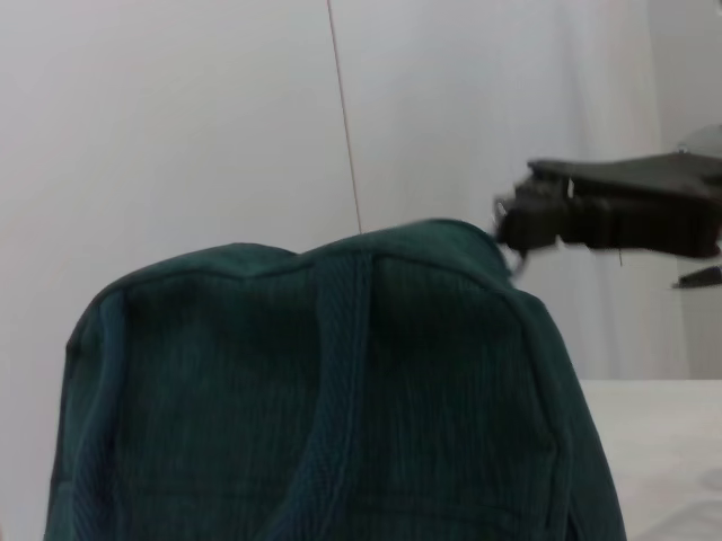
Between point column 274, row 201 and point column 625, row 81, the nearer to the camera turns out to be point column 274, row 201.
By my estimate, point column 256, row 65 is 58.0 cm from the camera.
In this image, the depth of point column 114, row 192 is roughly 47.5 cm.
Checking point column 363, row 113 against point column 598, row 159, the one with less depth is point column 363, row 113.
